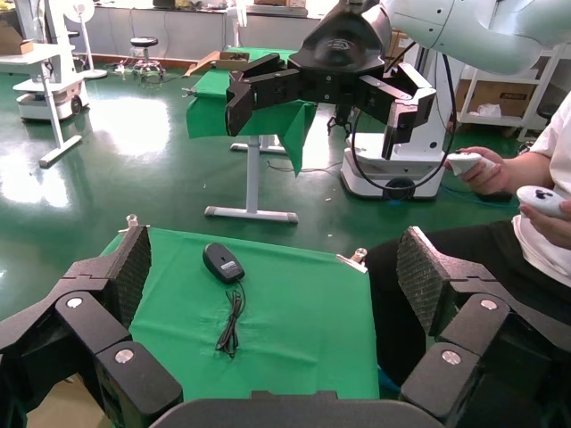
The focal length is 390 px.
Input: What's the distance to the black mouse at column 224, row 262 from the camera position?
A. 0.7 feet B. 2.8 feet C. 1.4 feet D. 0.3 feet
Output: B
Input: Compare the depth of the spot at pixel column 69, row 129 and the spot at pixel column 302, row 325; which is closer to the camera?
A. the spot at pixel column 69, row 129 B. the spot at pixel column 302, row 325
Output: B
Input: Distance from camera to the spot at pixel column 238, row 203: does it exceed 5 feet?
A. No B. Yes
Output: B
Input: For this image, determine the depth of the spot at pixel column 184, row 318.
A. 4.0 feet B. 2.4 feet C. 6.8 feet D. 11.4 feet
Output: B
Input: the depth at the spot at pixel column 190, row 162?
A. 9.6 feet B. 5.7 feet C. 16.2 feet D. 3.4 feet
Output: A
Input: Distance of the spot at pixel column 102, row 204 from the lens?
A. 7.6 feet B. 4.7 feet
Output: A
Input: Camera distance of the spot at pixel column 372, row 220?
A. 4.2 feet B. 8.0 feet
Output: B
